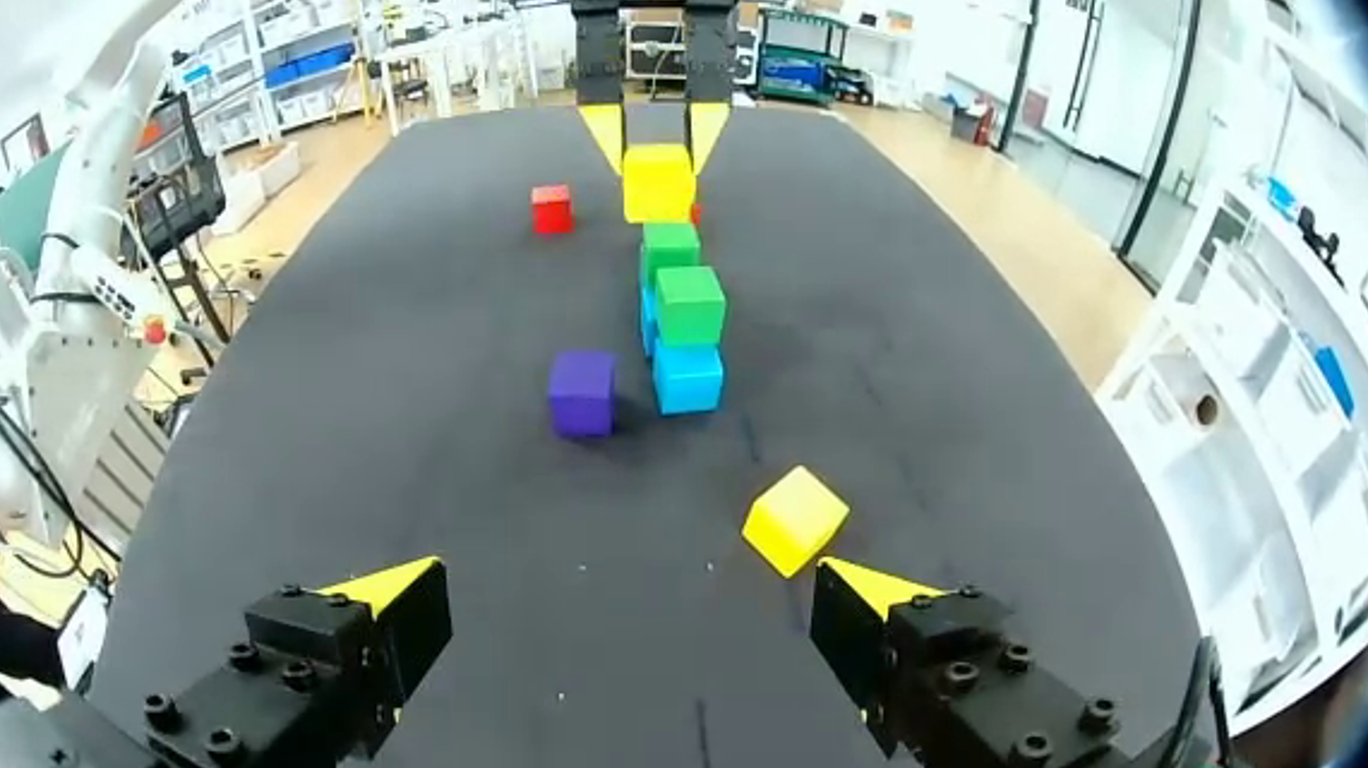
### What is the distance between the camera and the red cube at pixel (550, 200)? I need it in inches. Return JSON.
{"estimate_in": 14.8}

### I need the width of the purple cube at pixel (582, 382). I need it in inches. Return JSON.
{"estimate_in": 1.2}

### How wide does the green cube at pixel (690, 296) measure? I need it in inches. Return JSON.
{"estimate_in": 1.3}

